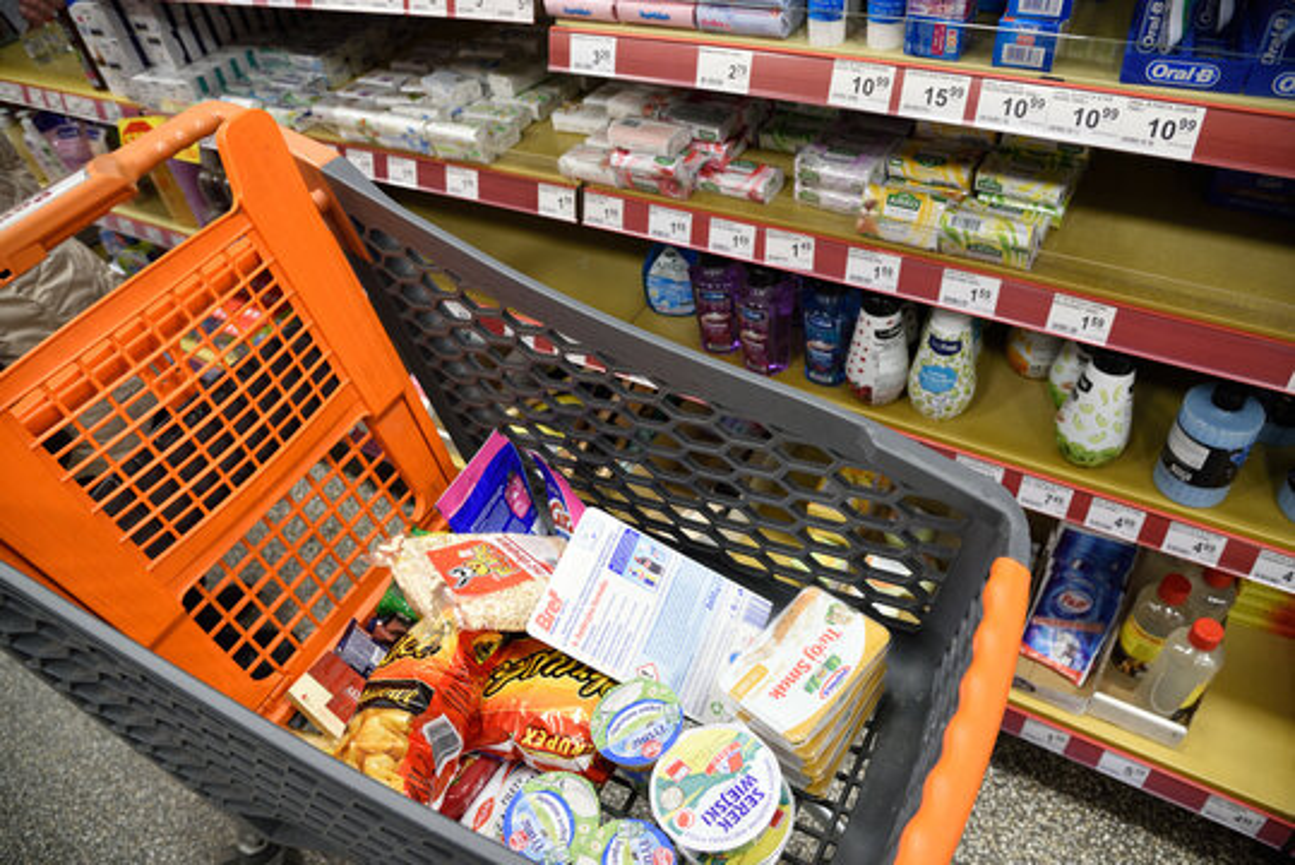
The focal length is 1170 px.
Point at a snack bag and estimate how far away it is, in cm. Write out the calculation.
Pixel: (419, 710)
Endpoints: (383, 782), (460, 633)
Apparent size = √((460 − 383)² + (782 − 633)²) = 168 px
Physical size ≈ 14.6 cm
Distance = focal length × physical size / apparent size = 1170 × 14.6 / 168 = 101.7 cm
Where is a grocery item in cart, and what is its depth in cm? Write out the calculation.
Pixel: (645, 611)
Endpoints: (553, 573), (743, 647)
Apparent size = √((743 − 553)² + (647 − 573)²) = 204 px
Physical size ≈ 18.9 cm
Distance = focal length × physical size / apparent size = 1170 × 18.9 / 204 = 108.4 cm
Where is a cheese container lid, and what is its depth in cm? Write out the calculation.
Pixel: (714, 789)
Endpoints: (661, 827), (767, 748)
Apparent size = √((767 − 661)² + (827 − 748)²) = 132 px
Physical size ≈ 10.4 cm
Distance = focal length × physical size / apparent size = 1170 × 10.4 / 132 = 92.2 cm
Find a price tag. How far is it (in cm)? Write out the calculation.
Pixel: (1161, 128)
Endpoints: (1120, 123), (1200, 133)
Apparent size = √((1200 − 1120)² + (133 − 123)²) = 81 px
Physical size ≈ 7.5 cm
Distance = focal length × physical size / apparent size = 1170 × 7.5 / 81 = 108.3 cm
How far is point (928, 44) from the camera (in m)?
1.20
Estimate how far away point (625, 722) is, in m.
0.97
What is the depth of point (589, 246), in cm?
190.5
